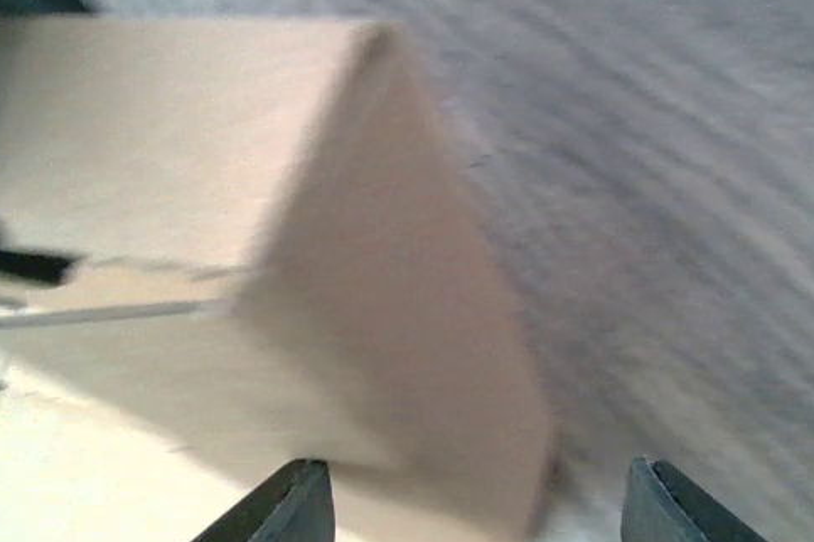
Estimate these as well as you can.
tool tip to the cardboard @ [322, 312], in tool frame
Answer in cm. left: 2 cm; up: 4 cm; back: 2 cm
